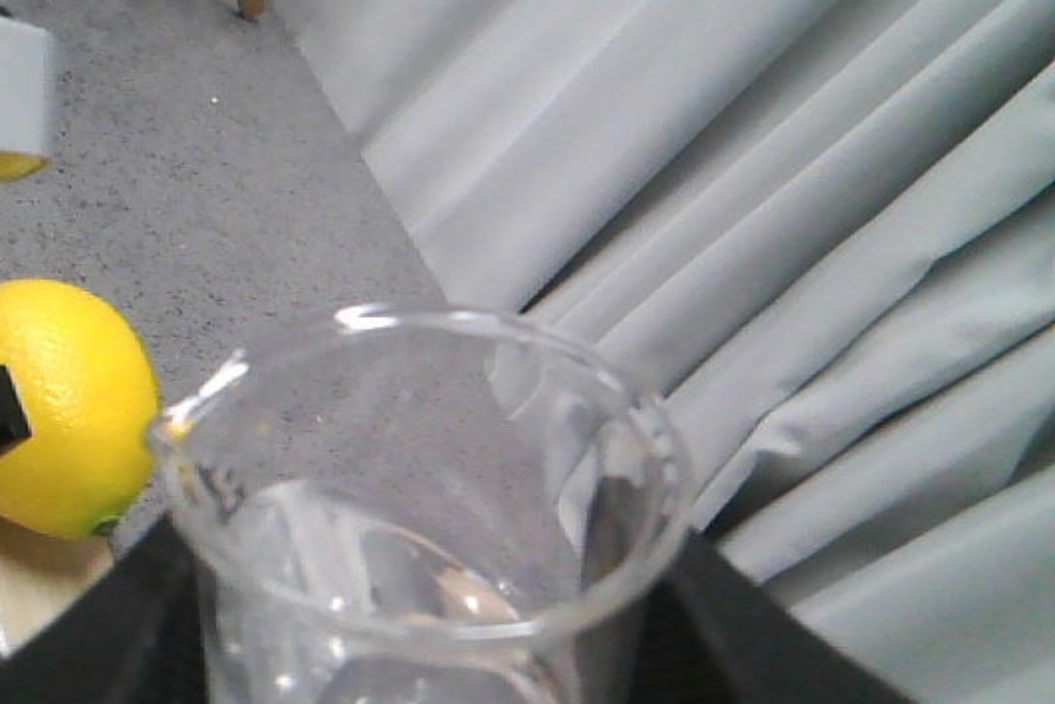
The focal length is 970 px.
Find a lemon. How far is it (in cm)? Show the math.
Position in the image: (74, 355)
Edges: (18, 280), (83, 536)
Apparent span = sqrt((83 - 18)^2 + (536 - 280)^2) = 264 px
Actual span: about 8.2 cm
Depth = focal length * actual span / apparent span = 970 * 8.2 / 264 = 30.1 cm
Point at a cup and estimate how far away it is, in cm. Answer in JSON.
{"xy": [431, 504], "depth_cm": 12.4}
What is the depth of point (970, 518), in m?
0.477
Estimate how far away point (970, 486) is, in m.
0.479
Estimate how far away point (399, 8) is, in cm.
72.5
